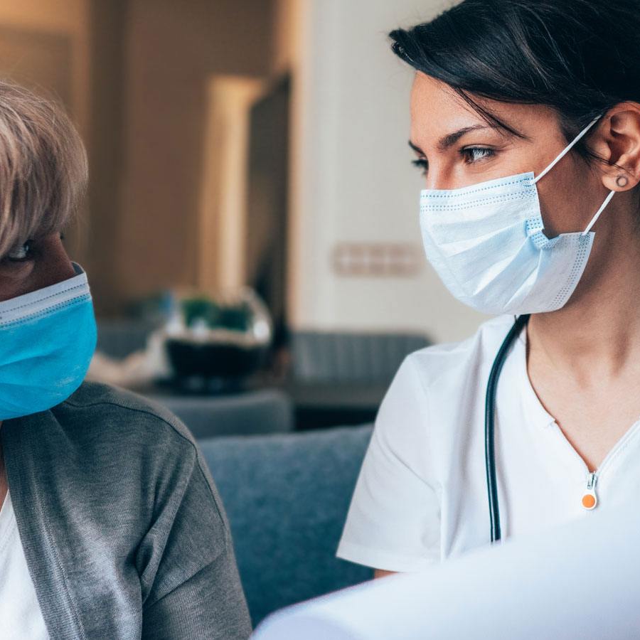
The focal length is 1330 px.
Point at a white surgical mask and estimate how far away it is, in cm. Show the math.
Position in the image: (504, 244)
Edge pixels: (422, 224), (586, 265)
Span in the image = sqrt((586 - 422)^2 + (265 - 224)^2) = 169 px
True span: about 14.0 cm
Depth = focal length * true span / span in the image = 1330 * 14.0 / 169 = 110.2 cm
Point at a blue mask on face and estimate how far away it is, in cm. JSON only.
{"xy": [26, 353], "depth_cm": 98.6}
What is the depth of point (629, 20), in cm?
109.9
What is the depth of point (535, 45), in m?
1.053
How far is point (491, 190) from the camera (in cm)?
108.5
